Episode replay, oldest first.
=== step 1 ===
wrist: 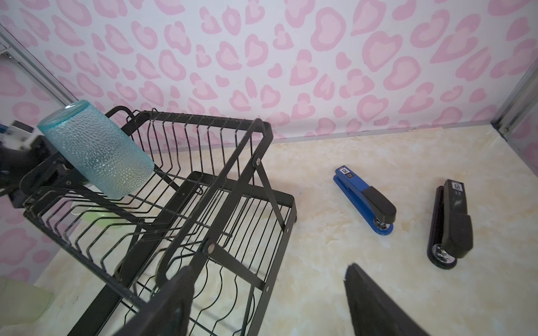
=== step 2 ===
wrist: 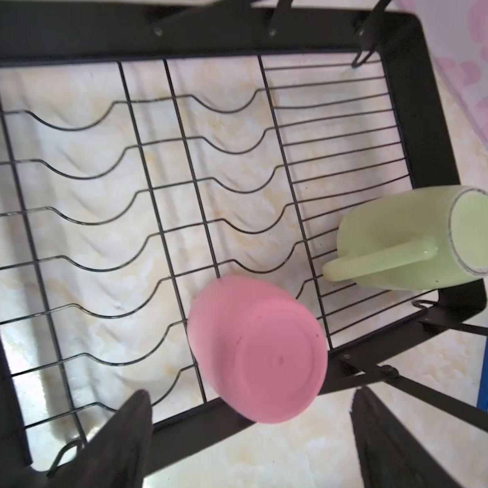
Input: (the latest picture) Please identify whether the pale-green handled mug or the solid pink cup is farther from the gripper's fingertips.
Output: The pale-green handled mug.
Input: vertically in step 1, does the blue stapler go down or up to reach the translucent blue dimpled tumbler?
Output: Up.
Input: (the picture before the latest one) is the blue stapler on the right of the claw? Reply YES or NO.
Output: YES.
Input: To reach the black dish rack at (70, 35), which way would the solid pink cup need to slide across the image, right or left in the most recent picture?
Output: Left.
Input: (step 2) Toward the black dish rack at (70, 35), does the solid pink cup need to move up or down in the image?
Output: Up.
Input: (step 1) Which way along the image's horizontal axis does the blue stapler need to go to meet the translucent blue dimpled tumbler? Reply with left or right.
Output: Left.
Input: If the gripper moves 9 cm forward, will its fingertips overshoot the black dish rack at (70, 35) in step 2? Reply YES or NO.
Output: NO.
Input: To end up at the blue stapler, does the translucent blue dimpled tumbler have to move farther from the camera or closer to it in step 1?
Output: Farther.
